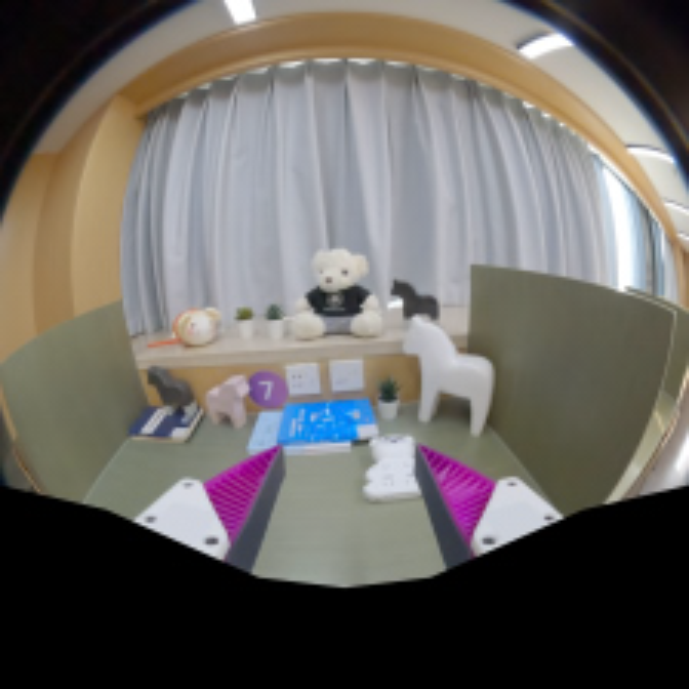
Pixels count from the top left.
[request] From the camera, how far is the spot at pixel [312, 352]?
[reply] 69.2 centimetres
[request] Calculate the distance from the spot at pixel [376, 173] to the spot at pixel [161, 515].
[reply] 117.6 centimetres
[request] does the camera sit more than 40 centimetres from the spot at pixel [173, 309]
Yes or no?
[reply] Yes
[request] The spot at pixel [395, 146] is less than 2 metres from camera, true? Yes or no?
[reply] Yes
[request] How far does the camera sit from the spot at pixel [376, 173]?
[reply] 94.0 centimetres
